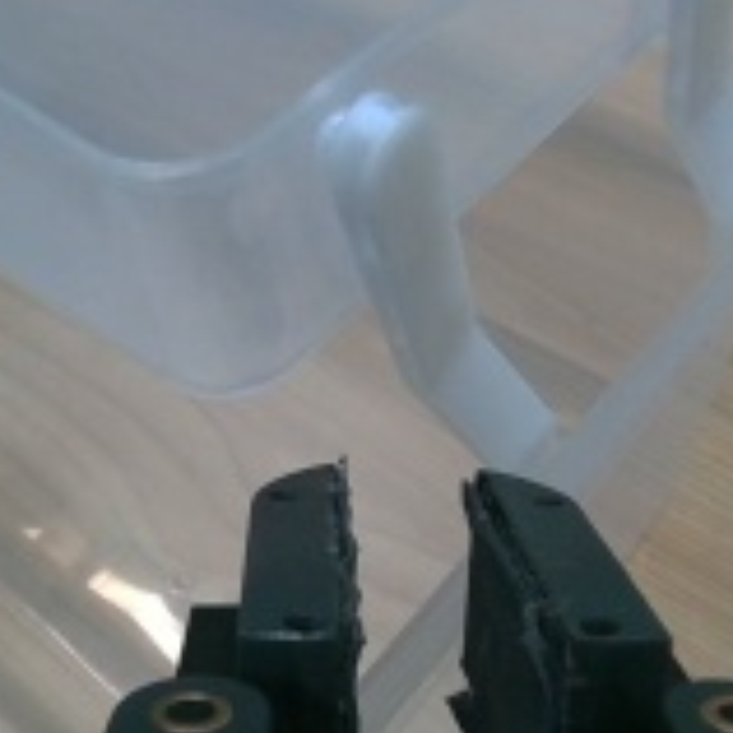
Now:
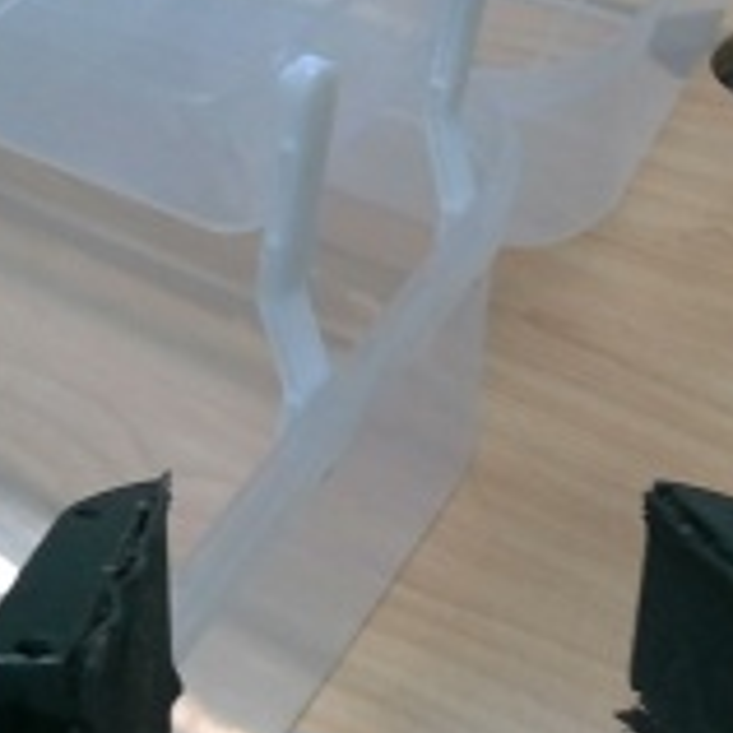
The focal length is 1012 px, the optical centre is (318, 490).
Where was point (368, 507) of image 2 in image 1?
hidden
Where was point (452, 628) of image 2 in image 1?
out of view
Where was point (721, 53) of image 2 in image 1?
out of view
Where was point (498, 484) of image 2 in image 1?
[687, 567]
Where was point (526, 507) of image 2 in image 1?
[722, 602]
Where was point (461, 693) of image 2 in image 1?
out of view
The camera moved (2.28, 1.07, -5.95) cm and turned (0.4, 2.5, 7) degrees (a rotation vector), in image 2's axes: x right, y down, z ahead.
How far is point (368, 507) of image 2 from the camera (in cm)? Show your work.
Same point in image 1: hidden, so can't triangulate
Depth by eye ~ 26.4 cm
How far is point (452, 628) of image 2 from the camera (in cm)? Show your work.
Same point in image 1: out of view, so can't triangulate
Depth by eye ~ 26.4 cm
